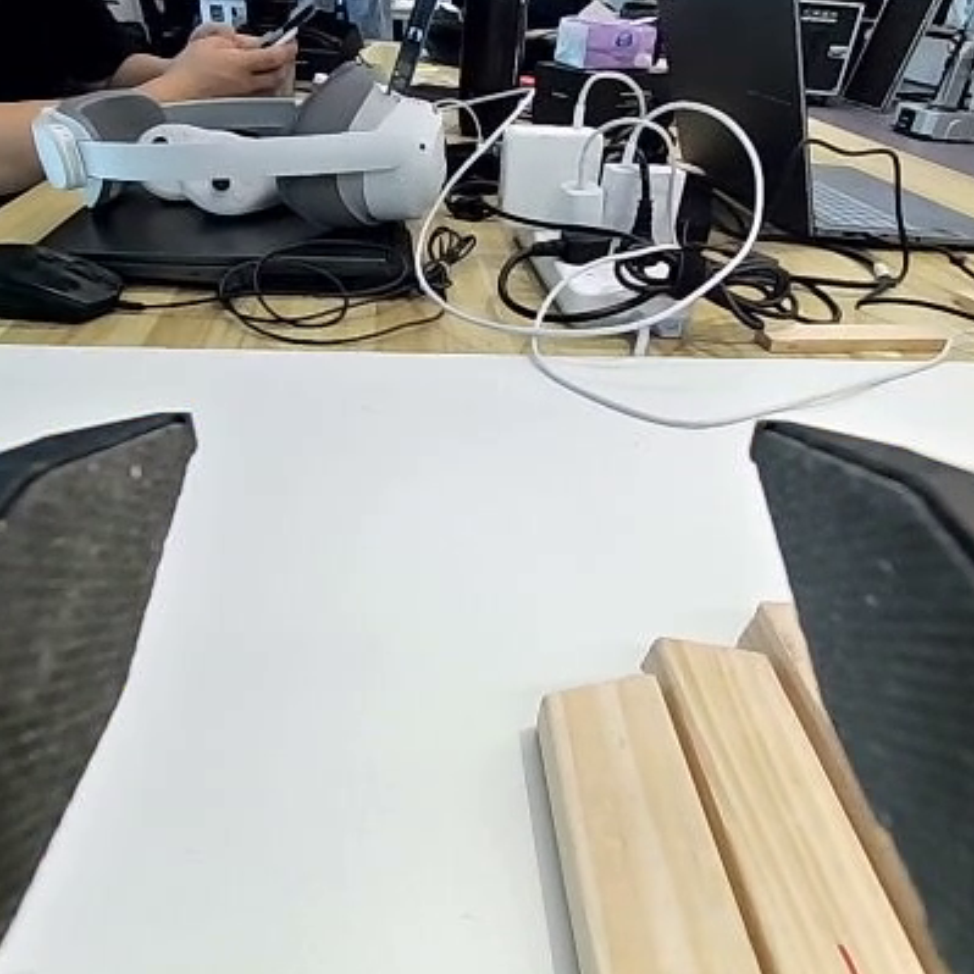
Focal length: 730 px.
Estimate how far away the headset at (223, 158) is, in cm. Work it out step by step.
Actual size ≈ 26.6 cm
Opposite edges: (50, 178), (443, 134)
Size in pixels = sqrt((443 - 50)^2 + (178 - 134)^2) = 395 px
Depth = focal length * actual size / size in pixels = 730 * 26.6 / 395 = 49.2 cm
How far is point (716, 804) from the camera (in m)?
0.188
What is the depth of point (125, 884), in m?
0.178
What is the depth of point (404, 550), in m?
0.286
